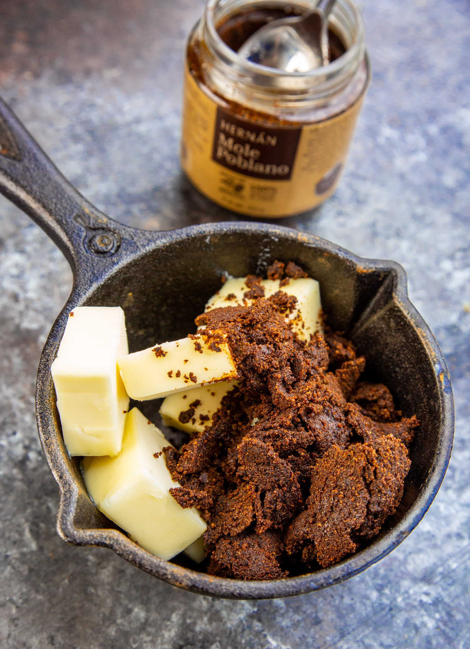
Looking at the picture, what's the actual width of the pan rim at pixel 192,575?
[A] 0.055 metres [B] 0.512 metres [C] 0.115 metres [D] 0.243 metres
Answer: C
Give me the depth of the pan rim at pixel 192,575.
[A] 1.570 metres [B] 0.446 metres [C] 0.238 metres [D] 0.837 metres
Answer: C
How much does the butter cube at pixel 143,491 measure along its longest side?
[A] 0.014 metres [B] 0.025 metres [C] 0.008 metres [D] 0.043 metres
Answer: D
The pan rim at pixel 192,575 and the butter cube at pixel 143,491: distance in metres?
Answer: 0.030 metres.
